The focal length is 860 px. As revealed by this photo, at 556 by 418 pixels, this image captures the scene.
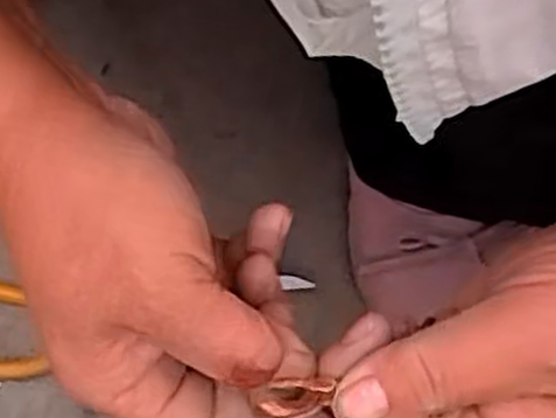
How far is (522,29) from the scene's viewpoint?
0.183m

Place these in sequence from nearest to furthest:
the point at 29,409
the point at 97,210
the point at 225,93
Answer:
the point at 97,210, the point at 29,409, the point at 225,93

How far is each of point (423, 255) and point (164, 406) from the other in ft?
0.758

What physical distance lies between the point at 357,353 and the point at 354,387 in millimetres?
12

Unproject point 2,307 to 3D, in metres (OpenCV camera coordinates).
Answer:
(-0.150, 0.053, 0.453)

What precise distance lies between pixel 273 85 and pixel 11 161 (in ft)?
1.046

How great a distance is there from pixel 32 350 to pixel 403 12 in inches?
12.84

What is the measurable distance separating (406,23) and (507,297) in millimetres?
98

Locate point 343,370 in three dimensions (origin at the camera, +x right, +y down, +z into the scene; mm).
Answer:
(19, 49, 264)

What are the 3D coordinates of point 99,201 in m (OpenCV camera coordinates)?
(-0.048, -0.002, 0.230)

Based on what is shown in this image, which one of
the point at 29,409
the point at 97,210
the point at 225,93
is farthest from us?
the point at 225,93

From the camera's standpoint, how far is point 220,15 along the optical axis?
0.563 meters

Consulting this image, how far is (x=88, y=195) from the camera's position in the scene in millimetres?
231

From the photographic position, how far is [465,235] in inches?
18.40

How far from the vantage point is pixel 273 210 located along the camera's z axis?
0.277 meters

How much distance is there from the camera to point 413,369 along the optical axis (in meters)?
0.251

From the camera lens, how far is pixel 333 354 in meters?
0.268

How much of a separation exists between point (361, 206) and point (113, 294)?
25.9 cm

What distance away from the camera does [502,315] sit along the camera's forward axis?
247 millimetres

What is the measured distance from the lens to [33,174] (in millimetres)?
234

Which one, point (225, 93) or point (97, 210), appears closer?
point (97, 210)

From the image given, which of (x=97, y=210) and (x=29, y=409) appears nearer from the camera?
(x=97, y=210)
